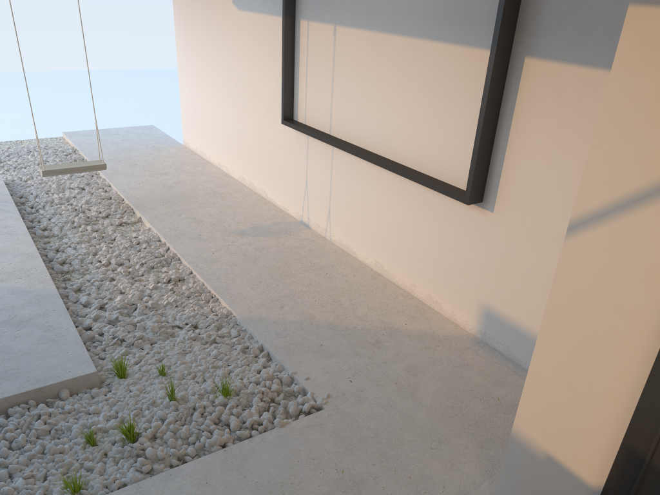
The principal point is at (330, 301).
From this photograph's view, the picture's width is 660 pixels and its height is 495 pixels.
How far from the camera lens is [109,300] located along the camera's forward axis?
11.4 feet

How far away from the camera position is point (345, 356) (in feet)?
9.83

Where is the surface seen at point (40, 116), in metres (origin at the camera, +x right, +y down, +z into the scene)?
(-5.19, -3.31, 10.22)

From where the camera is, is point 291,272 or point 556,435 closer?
point 556,435

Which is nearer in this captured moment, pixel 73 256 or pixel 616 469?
pixel 616 469

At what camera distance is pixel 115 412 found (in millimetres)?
2549

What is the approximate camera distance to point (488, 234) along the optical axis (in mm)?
2972

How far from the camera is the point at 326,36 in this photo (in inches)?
146

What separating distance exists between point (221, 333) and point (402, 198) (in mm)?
1362

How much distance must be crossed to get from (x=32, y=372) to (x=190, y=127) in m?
4.15

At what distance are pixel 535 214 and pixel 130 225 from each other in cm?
314

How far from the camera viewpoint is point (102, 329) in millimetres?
3096

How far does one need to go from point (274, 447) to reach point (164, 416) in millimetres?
524

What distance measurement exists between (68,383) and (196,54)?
13.3 feet

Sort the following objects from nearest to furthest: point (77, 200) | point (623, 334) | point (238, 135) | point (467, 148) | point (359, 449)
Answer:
1. point (623, 334)
2. point (359, 449)
3. point (467, 148)
4. point (77, 200)
5. point (238, 135)

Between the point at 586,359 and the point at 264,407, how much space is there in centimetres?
146

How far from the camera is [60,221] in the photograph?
4431 mm

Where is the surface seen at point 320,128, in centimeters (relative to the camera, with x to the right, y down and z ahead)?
(-7, -122, 403)

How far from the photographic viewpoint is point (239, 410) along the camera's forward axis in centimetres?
256

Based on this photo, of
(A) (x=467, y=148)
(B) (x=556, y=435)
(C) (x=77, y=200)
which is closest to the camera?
(B) (x=556, y=435)

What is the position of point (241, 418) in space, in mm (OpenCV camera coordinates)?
(-398, 527, 2557)

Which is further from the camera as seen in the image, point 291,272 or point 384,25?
point 291,272

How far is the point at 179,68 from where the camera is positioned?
6.03 metres
